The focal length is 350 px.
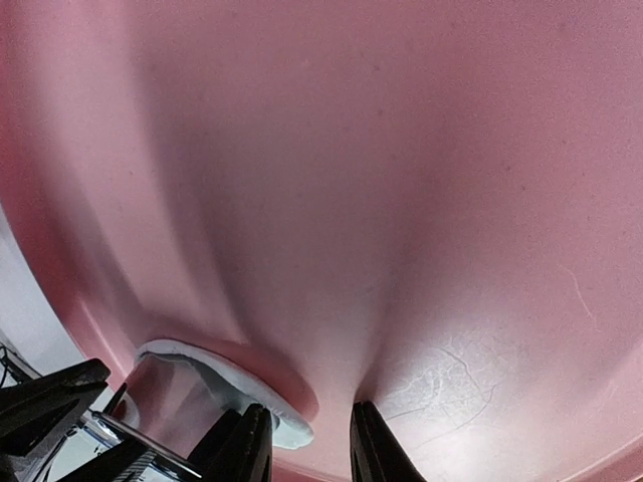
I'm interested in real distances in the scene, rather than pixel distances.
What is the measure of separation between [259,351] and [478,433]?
73 millimetres

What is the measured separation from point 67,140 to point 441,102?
8.5 cm

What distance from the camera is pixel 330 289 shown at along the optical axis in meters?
0.071

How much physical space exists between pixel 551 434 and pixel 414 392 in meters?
0.053

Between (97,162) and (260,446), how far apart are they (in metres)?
0.080

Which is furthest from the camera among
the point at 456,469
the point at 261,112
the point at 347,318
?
the point at 456,469

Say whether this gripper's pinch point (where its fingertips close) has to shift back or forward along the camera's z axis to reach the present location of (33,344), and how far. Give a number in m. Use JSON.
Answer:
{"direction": "forward", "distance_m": 0.145}

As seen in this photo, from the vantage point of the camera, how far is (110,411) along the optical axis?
3.58 inches

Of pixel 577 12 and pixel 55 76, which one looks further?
pixel 55 76

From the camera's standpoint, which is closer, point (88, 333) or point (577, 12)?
point (577, 12)

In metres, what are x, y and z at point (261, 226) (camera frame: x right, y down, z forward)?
(-0.010, -0.003, 0.067)

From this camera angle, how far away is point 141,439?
0.082 meters

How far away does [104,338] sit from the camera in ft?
0.426

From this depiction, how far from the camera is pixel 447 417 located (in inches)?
3.43

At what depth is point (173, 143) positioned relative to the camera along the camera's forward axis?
62mm

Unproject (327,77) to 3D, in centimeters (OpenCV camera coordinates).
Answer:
(0.2, -2.4, 4.7)

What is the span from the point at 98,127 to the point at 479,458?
15.4 cm

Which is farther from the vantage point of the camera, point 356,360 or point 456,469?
point 456,469

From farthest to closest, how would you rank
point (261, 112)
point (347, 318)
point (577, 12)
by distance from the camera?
point (347, 318) > point (261, 112) > point (577, 12)

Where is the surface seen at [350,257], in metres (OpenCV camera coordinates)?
(0.007, 0.003, 0.065)

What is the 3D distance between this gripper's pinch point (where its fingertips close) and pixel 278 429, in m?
0.023

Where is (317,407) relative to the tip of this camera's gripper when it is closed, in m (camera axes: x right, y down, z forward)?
(-0.001, 0.002, 0.009)

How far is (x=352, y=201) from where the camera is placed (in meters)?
0.058

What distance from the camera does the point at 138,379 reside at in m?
0.102

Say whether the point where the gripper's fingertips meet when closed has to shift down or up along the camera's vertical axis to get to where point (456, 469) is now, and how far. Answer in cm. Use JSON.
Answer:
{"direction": "down", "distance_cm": 3.9}

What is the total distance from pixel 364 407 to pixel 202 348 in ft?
0.174

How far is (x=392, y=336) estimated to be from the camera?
0.242ft
